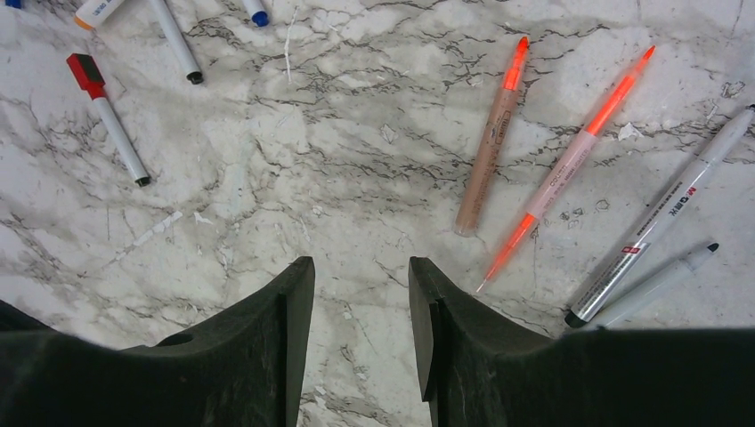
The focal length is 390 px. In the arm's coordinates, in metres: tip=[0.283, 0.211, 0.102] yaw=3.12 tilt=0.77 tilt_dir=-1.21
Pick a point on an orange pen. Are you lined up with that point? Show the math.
Orange pen: at (562, 173)
Spot straight below the gripper: (418, 222)
Error right in the image ≈ 0.076 m
Error up in the image ≈ 0.031 m
Image right, in the arm's axes = (cos(yaw), sin(yaw)) = (cos(3.12), sin(3.12)) = (-1.000, 0.022)
Image up, in the arm's axes = (-sin(yaw), cos(yaw)) = (-0.022, -1.000)
Move = error right * image right + error up * image up = 0.076 * (-1.000, 0.022) + 0.031 * (-0.022, -1.000) = (-0.077, -0.029) m
New position = tip + move = (0.283, 0.211) + (-0.077, -0.029) = (0.206, 0.182) m
Distance to move = sqrt((-0.077)^2 + (-0.029)^2) = 0.082 m
Lined up (within 0.02 m)? 0.082 >= 0.02, so no
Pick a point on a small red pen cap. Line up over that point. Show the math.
Small red pen cap: at (79, 61)
Spot straight below the gripper: (418, 222)
Error right in the image ≈ -0.247 m
Error up in the image ≈ 0.108 m
Image right, in the arm's axes = (cos(yaw), sin(yaw)) = (cos(3.12), sin(3.12)) = (-1.000, 0.022)
Image up, in the arm's axes = (-sin(yaw), cos(yaw)) = (-0.022, -1.000)
Move = error right * image right + error up * image up = -0.247 * (-1.000, 0.022) + 0.108 * (-0.022, -1.000) = (0.245, -0.113) m
New position = tip + move = (0.283, 0.211) + (0.245, -0.113) = (0.528, 0.098) m
Distance to move = sqrt(0.245^2 + (-0.113)^2) = 0.270 m
Lined up before moving (within 0.02 m)? 0.270 >= 0.02, so no
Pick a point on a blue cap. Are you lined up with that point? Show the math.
Blue cap: at (260, 20)
Spot straight below the gripper: (418, 222)
Error right in the image ≈ -0.097 m
Error up in the image ≈ 0.121 m
Image right, in the arm's axes = (cos(yaw), sin(yaw)) = (cos(3.12), sin(3.12)) = (-1.000, 0.022)
Image up, in the arm's axes = (-sin(yaw), cos(yaw)) = (-0.022, -1.000)
Move = error right * image right + error up * image up = -0.097 * (-1.000, 0.022) + 0.121 * (-0.022, -1.000) = (0.094, -0.123) m
New position = tip + move = (0.283, 0.211) + (0.094, -0.123) = (0.377, 0.088) m
Distance to move = sqrt(0.094^2 + (-0.123)^2) = 0.155 m
Lined up (within 0.02 m)? 0.155 >= 0.02, so no
